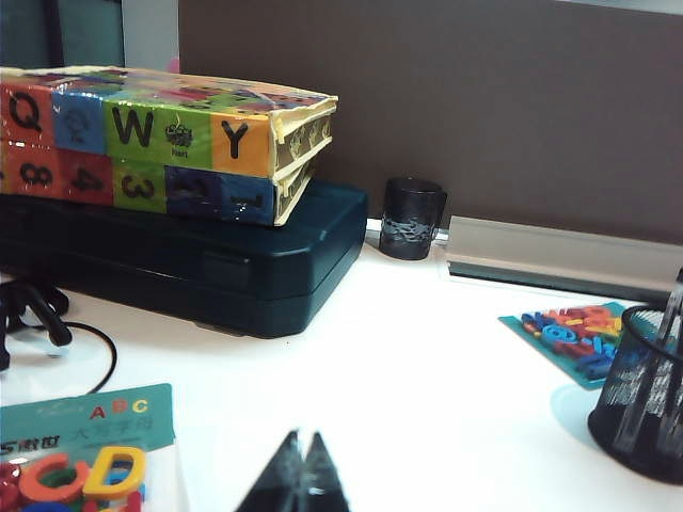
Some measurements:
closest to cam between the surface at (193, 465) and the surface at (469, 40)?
The surface at (193, 465)

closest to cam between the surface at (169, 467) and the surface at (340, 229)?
The surface at (169, 467)

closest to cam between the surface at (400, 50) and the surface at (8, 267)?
The surface at (8, 267)

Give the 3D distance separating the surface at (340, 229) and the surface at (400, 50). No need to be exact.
29 centimetres

